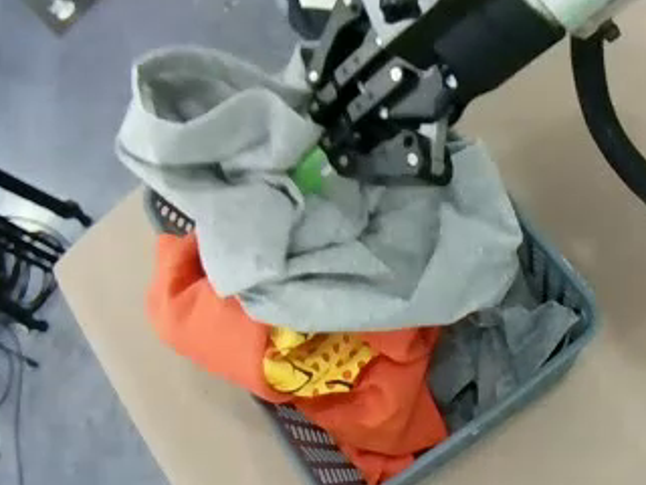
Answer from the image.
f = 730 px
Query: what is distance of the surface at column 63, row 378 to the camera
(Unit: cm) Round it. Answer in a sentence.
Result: The distance between the lens and the surface at column 63, row 378 is 176 cm.
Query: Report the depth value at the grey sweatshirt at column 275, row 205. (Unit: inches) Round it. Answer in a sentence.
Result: The grey sweatshirt at column 275, row 205 appears at a camera distance of 16 in.
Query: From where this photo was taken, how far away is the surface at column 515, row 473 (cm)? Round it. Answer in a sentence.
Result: Seen from the camera, the surface at column 515, row 473 lies at a depth of 54 cm.
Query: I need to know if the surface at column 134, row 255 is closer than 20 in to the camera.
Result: no
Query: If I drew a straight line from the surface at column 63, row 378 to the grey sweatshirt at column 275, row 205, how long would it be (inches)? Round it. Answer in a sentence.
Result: The estimated distance from the grey sweatshirt at column 275, row 205 to the surface at column 63, row 378 is 61 in.
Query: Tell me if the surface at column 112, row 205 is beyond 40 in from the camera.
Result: yes
